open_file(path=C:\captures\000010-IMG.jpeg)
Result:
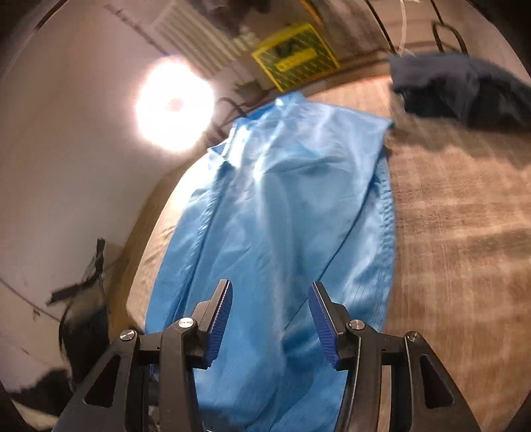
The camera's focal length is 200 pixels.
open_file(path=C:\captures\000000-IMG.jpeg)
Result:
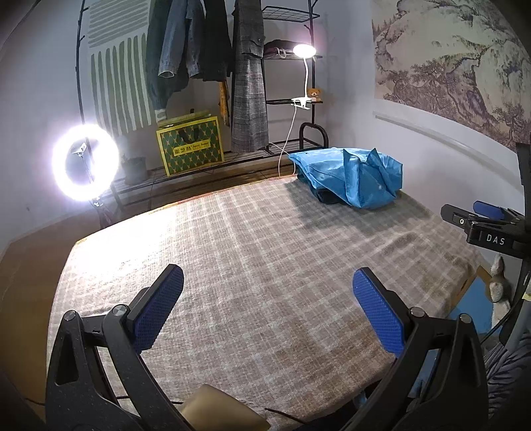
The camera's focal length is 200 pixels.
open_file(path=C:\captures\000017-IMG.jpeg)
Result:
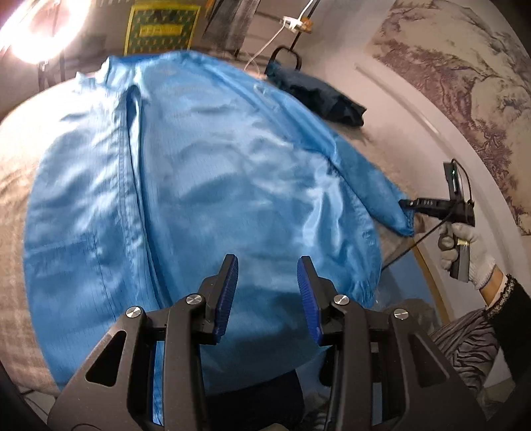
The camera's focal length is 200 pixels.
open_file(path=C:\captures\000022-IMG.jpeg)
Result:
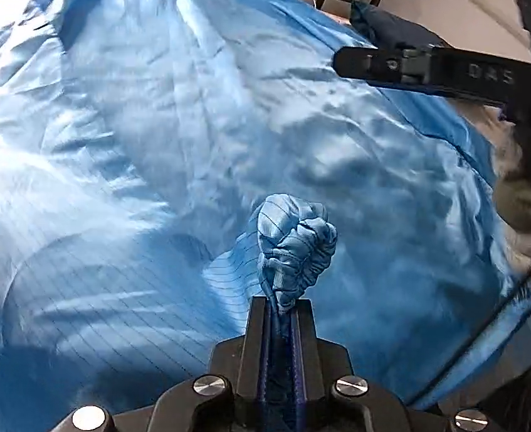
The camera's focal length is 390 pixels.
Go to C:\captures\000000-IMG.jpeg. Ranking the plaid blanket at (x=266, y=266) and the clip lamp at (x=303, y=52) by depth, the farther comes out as the clip lamp.
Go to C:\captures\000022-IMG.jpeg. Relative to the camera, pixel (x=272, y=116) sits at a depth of 39.5 cm.
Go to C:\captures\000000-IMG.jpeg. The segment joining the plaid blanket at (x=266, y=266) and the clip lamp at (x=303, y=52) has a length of 98.2 cm.
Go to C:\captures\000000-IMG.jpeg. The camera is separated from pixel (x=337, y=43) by 120.3 cm.
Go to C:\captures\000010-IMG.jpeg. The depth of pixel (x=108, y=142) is 196.1 cm.
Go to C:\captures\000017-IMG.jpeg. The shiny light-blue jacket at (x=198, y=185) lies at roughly 22.2 cm from the camera.
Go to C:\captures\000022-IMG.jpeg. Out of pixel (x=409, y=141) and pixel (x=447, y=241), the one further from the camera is pixel (x=409, y=141).
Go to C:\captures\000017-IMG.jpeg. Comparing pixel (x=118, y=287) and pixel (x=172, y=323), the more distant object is pixel (x=118, y=287).
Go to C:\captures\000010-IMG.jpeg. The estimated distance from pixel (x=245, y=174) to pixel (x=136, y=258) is 191.4 cm.
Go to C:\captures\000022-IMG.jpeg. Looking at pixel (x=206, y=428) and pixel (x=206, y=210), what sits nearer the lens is pixel (x=206, y=428).
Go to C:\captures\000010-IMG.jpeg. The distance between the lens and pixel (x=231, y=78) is 98.8 cm.
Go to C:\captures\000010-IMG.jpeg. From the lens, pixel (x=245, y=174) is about 40.8 cm away.
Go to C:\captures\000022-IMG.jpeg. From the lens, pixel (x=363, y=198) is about 36.0 cm away.
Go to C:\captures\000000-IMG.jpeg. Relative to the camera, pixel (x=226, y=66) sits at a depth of 73.0 cm.
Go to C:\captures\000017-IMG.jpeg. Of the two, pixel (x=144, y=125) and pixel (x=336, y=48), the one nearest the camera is pixel (x=144, y=125).
